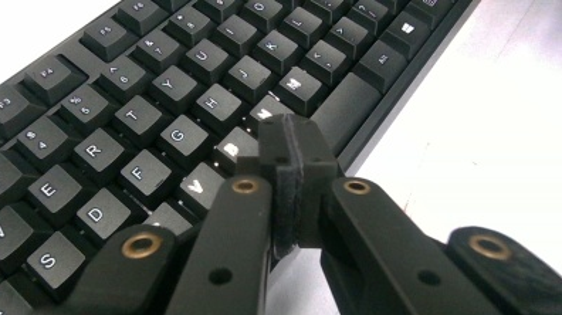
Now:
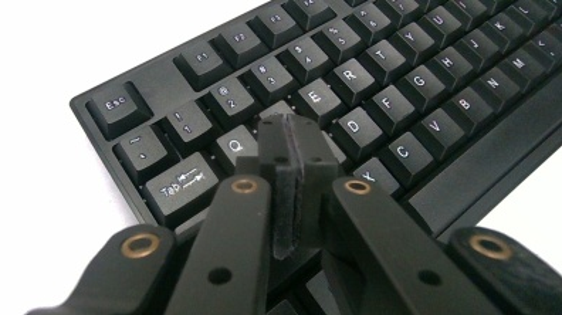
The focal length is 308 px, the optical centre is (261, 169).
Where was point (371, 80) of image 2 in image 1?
[119, 150]
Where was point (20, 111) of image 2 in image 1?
out of view
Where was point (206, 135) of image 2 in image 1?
moved
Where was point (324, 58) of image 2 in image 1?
[63, 139]
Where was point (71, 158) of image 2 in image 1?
out of view
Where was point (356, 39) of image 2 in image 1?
[104, 103]
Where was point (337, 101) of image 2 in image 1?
[76, 188]
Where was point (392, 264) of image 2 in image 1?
on the gripper
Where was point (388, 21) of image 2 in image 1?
[142, 73]
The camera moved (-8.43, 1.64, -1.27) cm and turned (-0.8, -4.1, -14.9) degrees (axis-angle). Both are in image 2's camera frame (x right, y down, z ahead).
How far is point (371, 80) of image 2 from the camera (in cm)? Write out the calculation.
Same point in image 1: (119, 150)
Lens distortion: small
Corrected for the turn = (119, 150) rotated by (0.8, 4.1, 14.9) degrees = (154, 114)
Disparity in x = 154 − 371 = -217 px
Pixels from centre = 154 − 261 = -107 px
Depth = (focal length × move right − pixels from centre × move ahead) ÷ disparity = (308 × (-8.43) − (-107) × (-1.27)) ÷ (-217) = (-2596.44 − 135.89) ÷ (-217) = -2732.33 ÷ (-217) = 12.6 cm
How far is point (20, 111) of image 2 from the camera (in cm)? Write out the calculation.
Same point in image 1: out of view, so can't triangulate
Estimated depth ≈ 13.1 cm
